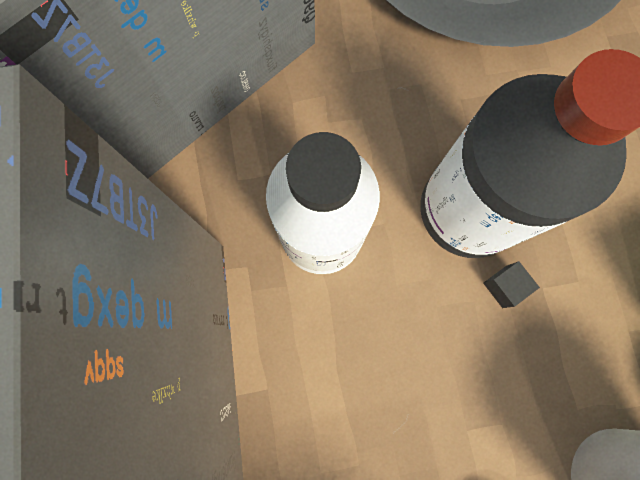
The depth of the bottle at 535,156 is 0.187 m.
To grasp the cube at 511,285, the gripper must open about 0.025 m.
The 3D distance between the cube at 511,285 and the bottle at 535,156 comes to 0.121 m.
